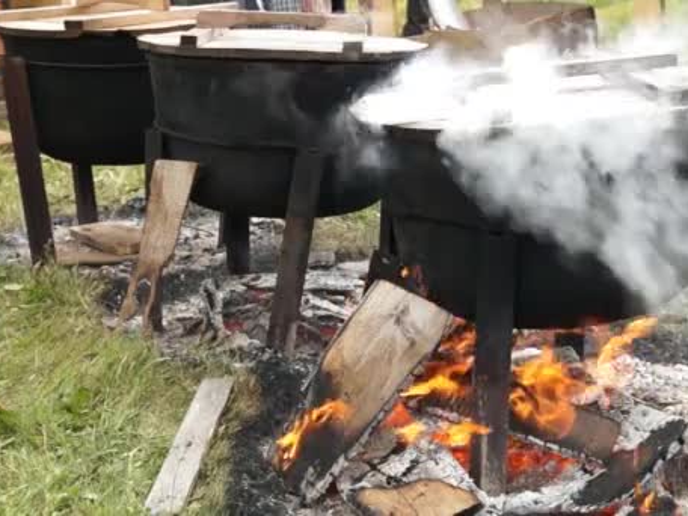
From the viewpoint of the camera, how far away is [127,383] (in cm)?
437

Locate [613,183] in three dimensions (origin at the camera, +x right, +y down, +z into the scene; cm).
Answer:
(76, -21, 319)

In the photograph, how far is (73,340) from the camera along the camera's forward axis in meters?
4.78

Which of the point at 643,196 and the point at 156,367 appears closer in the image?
the point at 643,196

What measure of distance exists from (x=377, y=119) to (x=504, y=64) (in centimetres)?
73

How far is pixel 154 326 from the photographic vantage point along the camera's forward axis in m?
4.98

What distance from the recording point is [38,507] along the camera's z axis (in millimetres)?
3551

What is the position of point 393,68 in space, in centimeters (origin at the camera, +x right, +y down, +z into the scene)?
(19, -75, 449)

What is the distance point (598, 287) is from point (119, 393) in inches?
75.6

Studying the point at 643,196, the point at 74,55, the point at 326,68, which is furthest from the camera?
the point at 74,55

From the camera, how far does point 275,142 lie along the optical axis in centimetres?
453

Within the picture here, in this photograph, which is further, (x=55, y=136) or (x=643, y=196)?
(x=55, y=136)

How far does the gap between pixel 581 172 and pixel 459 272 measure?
0.48 metres

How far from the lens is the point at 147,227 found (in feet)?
16.3

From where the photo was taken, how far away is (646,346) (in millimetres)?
4754

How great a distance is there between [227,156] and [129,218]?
2.51m

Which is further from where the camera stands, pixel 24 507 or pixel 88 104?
pixel 88 104

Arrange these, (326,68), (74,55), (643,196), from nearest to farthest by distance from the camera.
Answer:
(643,196) < (326,68) < (74,55)

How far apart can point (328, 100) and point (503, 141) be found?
149 cm

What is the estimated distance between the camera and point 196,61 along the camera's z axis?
449cm

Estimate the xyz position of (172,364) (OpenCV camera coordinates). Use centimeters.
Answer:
(-69, 43, 459)

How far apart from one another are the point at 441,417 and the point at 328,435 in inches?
19.0

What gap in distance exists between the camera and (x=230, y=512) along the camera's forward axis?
3.48 m
